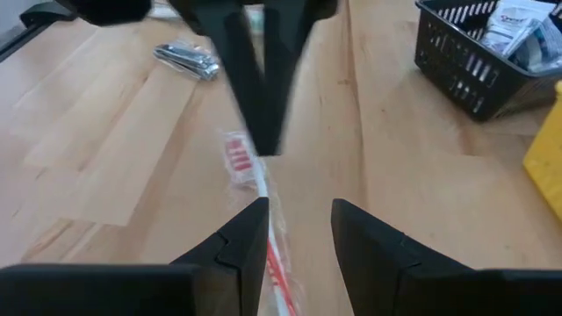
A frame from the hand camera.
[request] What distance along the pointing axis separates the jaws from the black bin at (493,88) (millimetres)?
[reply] 100 mm in the pointing direction.
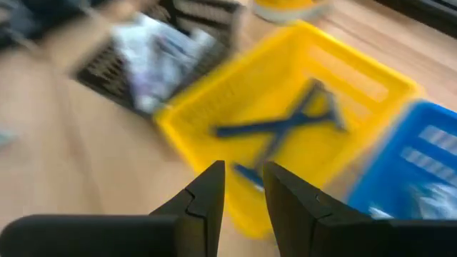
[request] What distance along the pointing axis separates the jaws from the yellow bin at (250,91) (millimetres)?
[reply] 120 mm in the pointing direction.
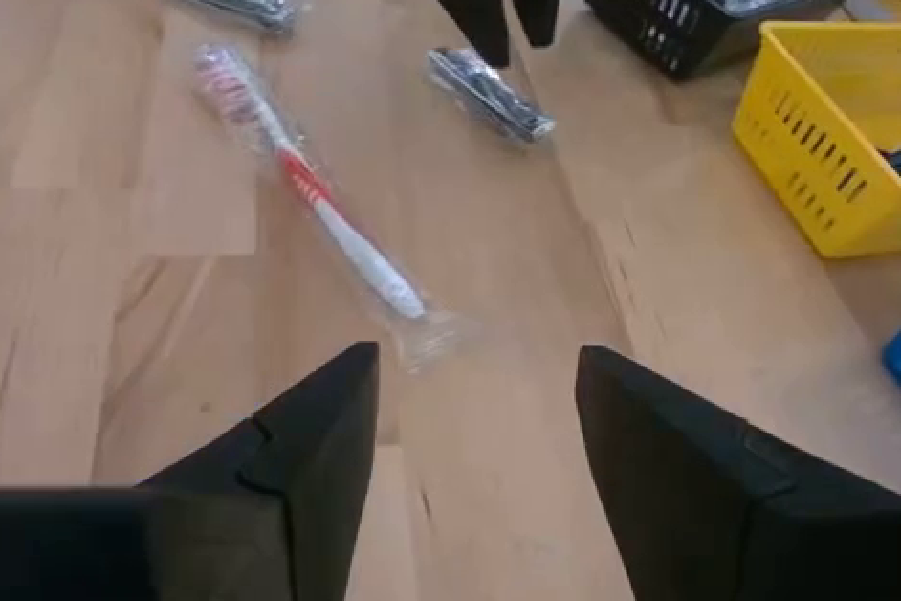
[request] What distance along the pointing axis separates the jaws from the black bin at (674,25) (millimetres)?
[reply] 256 mm in the pointing direction.
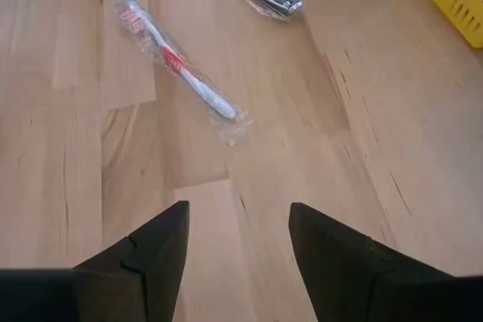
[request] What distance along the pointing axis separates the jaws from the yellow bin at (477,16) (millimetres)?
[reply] 137 mm in the pointing direction.
